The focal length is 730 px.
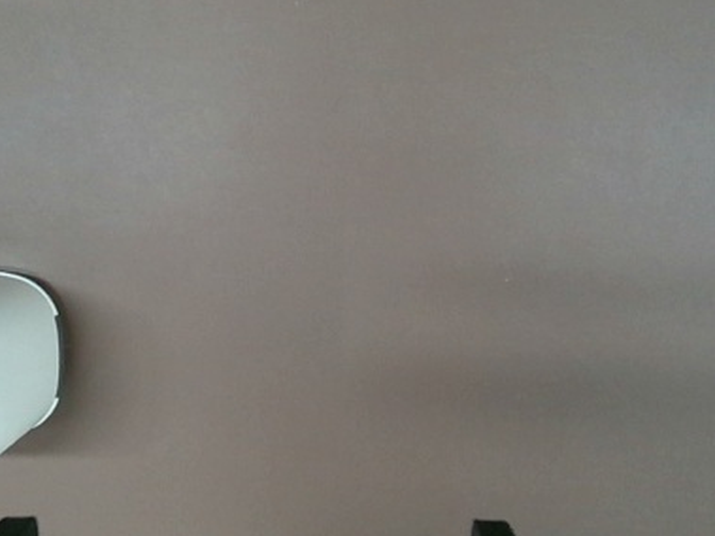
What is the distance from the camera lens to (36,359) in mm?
540

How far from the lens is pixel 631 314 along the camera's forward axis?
2.078 ft

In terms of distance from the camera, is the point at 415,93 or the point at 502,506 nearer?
the point at 415,93

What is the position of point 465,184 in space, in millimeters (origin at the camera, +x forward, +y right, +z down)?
(612, 88, -69)

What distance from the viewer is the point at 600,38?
1.993 ft

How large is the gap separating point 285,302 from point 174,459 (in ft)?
0.553

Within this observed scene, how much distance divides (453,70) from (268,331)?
262mm

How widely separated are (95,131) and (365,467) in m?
0.363

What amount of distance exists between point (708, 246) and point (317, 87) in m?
0.350

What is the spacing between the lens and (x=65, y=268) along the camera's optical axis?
0.596m

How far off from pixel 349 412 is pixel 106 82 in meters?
0.341

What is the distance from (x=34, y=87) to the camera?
1.901ft

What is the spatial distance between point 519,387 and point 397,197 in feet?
0.636

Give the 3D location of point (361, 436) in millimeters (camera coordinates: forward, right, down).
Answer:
(629, 3, 146)

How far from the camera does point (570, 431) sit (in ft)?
2.102

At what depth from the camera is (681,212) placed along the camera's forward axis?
2.058 ft

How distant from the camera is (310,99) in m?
0.596

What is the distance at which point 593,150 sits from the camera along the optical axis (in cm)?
61.7

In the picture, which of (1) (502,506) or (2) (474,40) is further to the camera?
(1) (502,506)

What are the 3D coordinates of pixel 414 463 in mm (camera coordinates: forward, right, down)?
(635, 48, 169)
